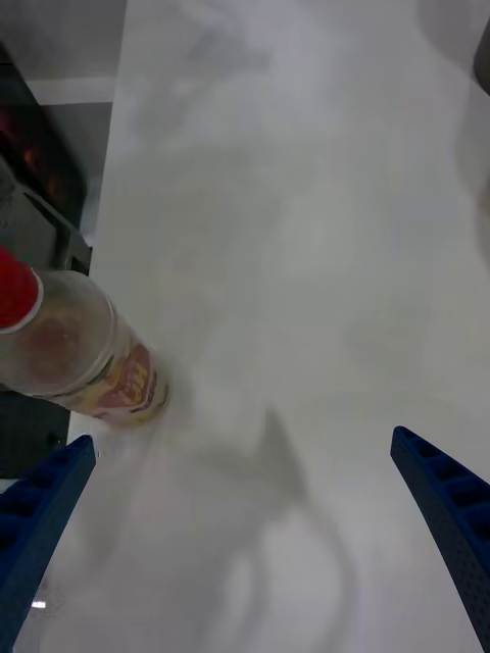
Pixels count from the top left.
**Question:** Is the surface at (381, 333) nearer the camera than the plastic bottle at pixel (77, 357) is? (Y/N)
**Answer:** N.

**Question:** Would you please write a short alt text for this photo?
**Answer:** A robot gripper's two blue fingers reach over a pale, mostly bare surface with an item standing near its left edge.

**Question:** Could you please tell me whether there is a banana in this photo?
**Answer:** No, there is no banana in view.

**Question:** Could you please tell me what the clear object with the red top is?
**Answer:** It is a bottle with a red cap and a printed label.

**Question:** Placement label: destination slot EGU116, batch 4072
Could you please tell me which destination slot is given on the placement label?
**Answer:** The destination slot given is EGU116.

